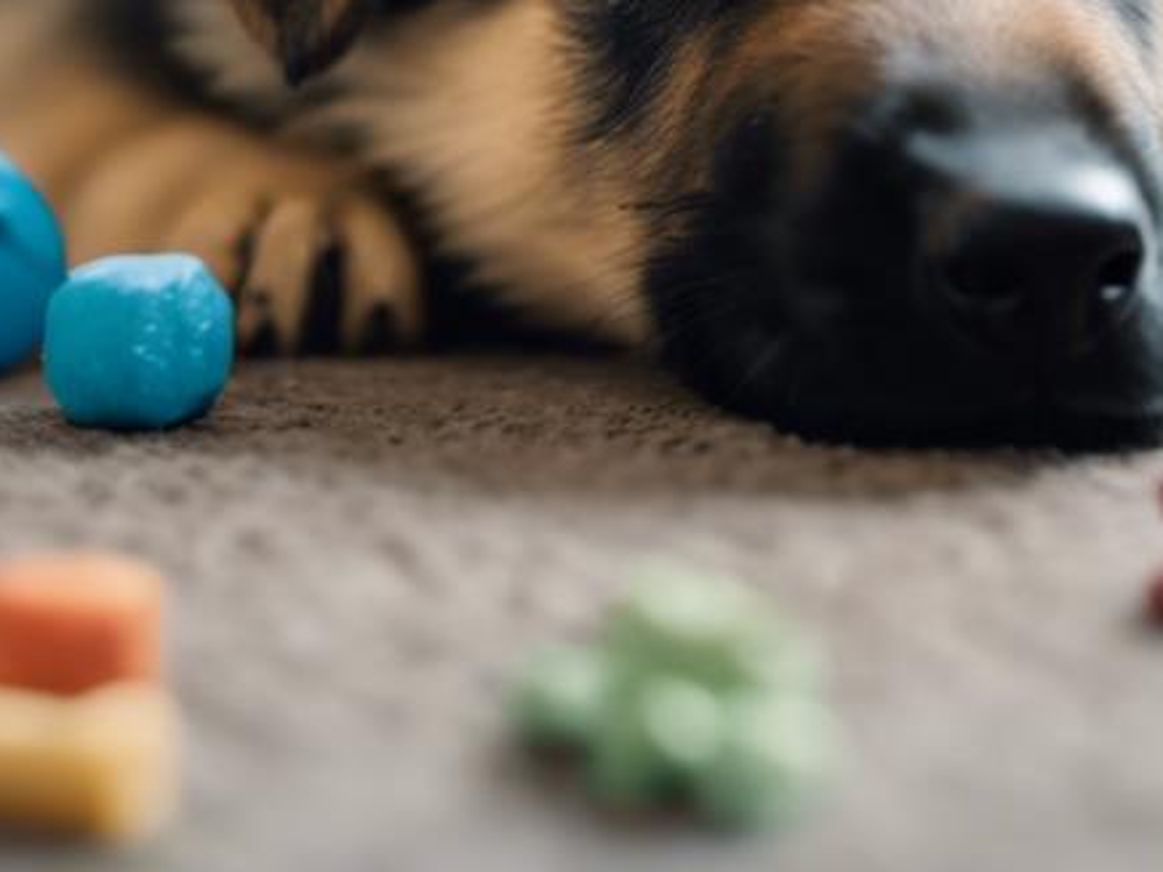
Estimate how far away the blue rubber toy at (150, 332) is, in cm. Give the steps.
Edges: (41, 341), (237, 341)
True span ~ 2.8 cm
Apparent span = 237 - 41 = 196 px
Focal length ~ 3770 px
Distance = focal length * true span / apparent span = 3770 * 2.8 / 196 = 53.9 cm
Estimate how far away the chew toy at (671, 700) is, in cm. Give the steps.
Edges: (507, 714), (831, 714)
True span ~ 3.5 cm
Apparent span = 831 - 507 = 324 px
Distance = focal length * true span / apparent span = 3770 * 3.5 / 324 = 40.7 cm
